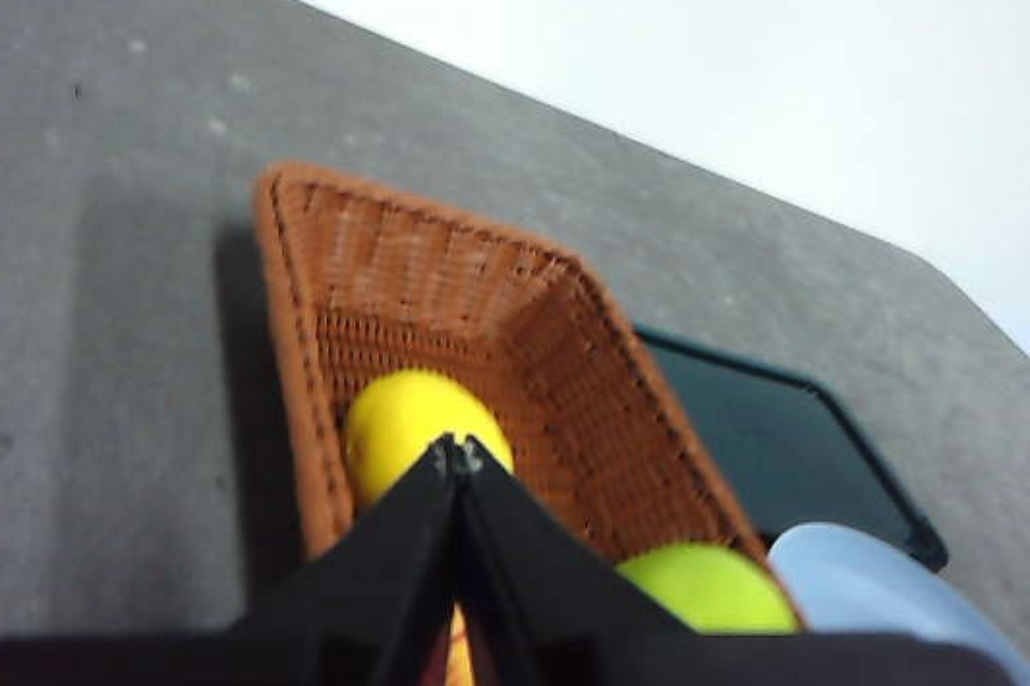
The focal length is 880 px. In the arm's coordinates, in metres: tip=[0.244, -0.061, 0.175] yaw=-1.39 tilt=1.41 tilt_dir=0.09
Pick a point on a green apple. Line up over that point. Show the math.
Green apple: pixel (704, 586)
Spot straight below the gripper: below the picture
Error right in the picture ≈ 0.138 m
Error up in the picture ≈ 0.098 m
Picture right, in the arm's axes = (cos(yaw), sin(yaw)) = (cos(-1.39), sin(-1.39)) = (0.180, -0.984)
Picture up, in the arm's axes = (-sin(yaw), cos(yaw)) = (0.984, 0.180)
Move = error right × picture right + error up × picture up = 0.138 × (0.180, -0.984) + 0.098 × (0.984, 0.180) = (0.121, -0.118) m
Target = tip + move = (0.244, -0.061) + (0.121, -0.118) = (0.365, -0.179) m
Length of the move = √(0.121² + (-0.118)²) = 0.169 m
Lined up before the move (within 0.02 m)? 0.169 ≥ 0.02, so no
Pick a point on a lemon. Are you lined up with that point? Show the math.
Lemon: pixel (400, 424)
Spot straight below the gripper: below the picture
Error right in the picture ≈ 0.034 m
Error up in the picture ≈ 0.142 m
Picture right, in the arm's axes = (cos(yaw), sin(yaw)) = (cos(-1.39), sin(-1.39)) = (0.180, -0.984)
Picture up, in the arm's axes = (-sin(yaw), cos(yaw)) = (0.984, 0.180)
Move = error right × picture right + error up × picture up = 0.034 × (0.180, -0.984) + 0.142 × (0.984, 0.180) = (0.146, -0.008) m
Target = tip + move = (0.244, -0.061) + (0.146, -0.008) = (0.390, -0.069) m
Length of the move = √(0.146² + (-0.008)²) = 0.146 m
Lined up (within 0.02 m)? 0.146 ≥ 0.02, so no
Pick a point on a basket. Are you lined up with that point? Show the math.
Basket: pixel (406, 277)
Spot straight below the gripper: below the picture
Error right in the picture ≈ 0.038 m
Error up in the picture ≈ 0.282 m
Picture right, in the arm's axes = (cos(yaw), sin(yaw)) = (cos(-1.39), sin(-1.39)) = (0.180, -0.984)
Picture up, in the arm's axes = (-sin(yaw), cos(yaw)) = (0.984, 0.180)
Move = error right × picture right + error up × picture up = 0.038 × (0.180, -0.984) + 0.282 × (0.984, 0.180) = (0.284, 0.013) m
Target = tip + move = (0.244, -0.061) + (0.284, 0.013) = (0.528, -0.048) m
Length of the move = √(0.284² + 0.013²) = 0.284 m
Lined up (within 0.02 m)? 0.284 ≥ 0.02, so no
